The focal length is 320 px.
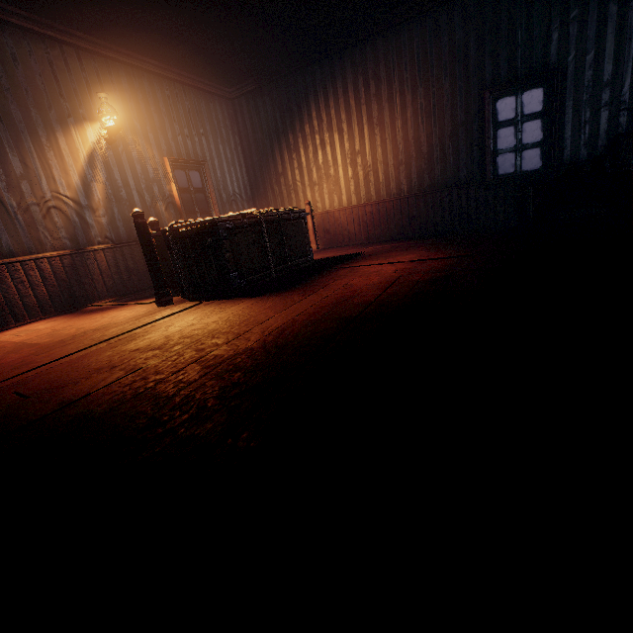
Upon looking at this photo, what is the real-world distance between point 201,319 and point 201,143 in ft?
18.8

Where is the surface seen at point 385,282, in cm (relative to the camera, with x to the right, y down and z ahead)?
(66, -33, 304)

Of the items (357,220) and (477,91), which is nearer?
(477,91)

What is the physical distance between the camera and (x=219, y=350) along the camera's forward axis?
1.99 metres

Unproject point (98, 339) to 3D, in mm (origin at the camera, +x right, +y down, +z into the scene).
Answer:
(-1867, 199, 2709)

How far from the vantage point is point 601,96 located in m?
4.84

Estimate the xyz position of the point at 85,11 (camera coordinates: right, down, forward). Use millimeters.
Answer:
(-3209, -4240, 4398)

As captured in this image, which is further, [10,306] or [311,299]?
[10,306]

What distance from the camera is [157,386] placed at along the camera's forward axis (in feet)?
5.34

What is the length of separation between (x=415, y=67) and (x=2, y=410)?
7378 mm

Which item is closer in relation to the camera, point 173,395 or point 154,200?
point 173,395

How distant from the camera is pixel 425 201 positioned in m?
6.40

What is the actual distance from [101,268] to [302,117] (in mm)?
5194

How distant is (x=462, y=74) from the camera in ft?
18.1

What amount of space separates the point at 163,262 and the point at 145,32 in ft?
12.5

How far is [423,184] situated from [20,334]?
6814 millimetres

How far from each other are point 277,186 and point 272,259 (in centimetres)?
421

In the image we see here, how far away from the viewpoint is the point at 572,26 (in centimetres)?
474

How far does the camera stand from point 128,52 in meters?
5.41

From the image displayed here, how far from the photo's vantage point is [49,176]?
4.52 metres

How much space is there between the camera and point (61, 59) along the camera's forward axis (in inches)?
183

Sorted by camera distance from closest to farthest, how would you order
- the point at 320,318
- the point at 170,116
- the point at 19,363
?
the point at 320,318
the point at 19,363
the point at 170,116

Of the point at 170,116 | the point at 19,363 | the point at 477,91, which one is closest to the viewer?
the point at 19,363
